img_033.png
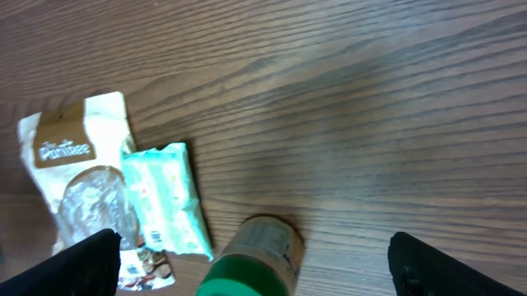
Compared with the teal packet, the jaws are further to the right in the image.
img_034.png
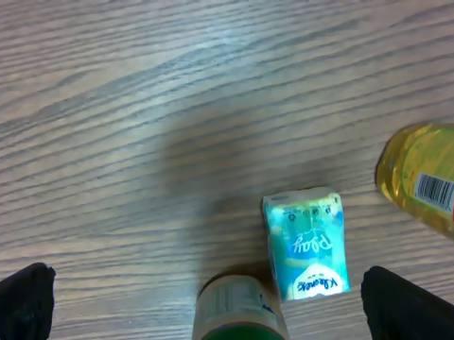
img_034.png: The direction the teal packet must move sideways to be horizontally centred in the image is left.
